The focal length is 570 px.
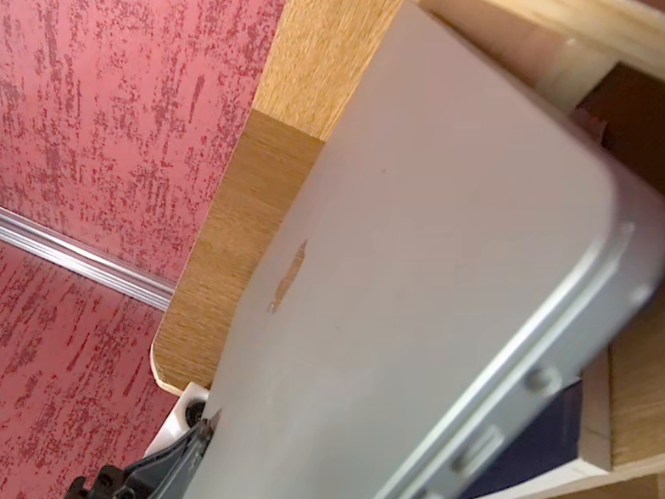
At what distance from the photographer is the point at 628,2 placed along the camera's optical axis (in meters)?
0.13

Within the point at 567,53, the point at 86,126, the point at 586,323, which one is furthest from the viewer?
the point at 86,126

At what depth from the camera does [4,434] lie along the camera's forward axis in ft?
2.22

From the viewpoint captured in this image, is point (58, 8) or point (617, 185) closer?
point (617, 185)

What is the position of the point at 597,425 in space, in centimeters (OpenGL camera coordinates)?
(12.5, -8.0, -30.3)

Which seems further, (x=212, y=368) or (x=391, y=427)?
(x=212, y=368)

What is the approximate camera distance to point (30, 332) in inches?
29.87

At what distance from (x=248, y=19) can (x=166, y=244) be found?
1.200 feet

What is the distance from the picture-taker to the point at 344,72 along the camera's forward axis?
45.6cm

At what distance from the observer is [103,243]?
821 mm

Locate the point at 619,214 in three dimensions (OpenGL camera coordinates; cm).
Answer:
(3.2, 0.4, -7.4)

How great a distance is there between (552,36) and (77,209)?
0.76 m

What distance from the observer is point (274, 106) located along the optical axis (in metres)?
0.49

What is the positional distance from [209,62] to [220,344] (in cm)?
29.7

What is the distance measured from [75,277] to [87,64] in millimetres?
362

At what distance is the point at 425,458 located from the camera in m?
0.09

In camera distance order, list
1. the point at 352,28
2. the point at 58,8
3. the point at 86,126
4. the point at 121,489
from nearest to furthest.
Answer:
the point at 121,489 < the point at 352,28 < the point at 58,8 < the point at 86,126

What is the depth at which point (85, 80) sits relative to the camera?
0.60m

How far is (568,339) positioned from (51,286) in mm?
864

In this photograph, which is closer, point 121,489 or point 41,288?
point 121,489

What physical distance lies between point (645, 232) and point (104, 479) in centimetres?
27.2

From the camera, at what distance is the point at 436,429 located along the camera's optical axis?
84mm

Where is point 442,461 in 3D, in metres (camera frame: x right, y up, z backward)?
(0.015, -0.028, -0.083)
